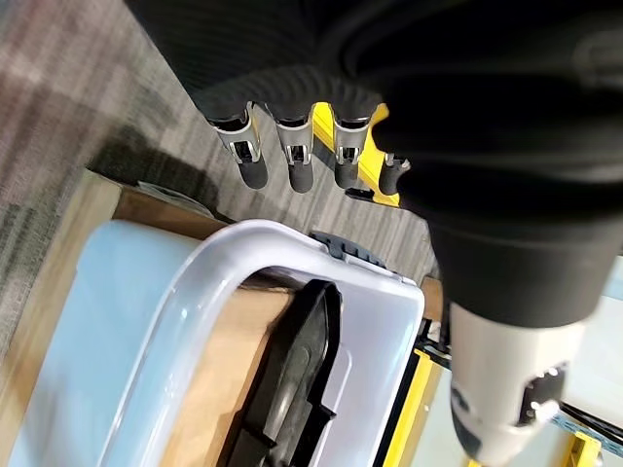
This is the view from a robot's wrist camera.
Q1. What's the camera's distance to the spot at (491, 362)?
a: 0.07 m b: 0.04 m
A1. a: 0.07 m

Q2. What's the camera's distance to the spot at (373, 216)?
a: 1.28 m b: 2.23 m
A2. a: 1.28 m

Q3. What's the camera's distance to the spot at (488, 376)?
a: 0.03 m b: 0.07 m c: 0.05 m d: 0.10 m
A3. b: 0.07 m

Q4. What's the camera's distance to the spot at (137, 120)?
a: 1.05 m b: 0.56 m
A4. b: 0.56 m

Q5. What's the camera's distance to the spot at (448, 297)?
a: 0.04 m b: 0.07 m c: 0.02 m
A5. b: 0.07 m

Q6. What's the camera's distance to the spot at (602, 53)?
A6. 0.04 m.

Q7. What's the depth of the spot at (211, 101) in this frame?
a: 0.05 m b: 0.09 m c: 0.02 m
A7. b: 0.09 m

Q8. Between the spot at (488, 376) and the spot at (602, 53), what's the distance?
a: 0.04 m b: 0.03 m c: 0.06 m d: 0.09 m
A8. c: 0.06 m

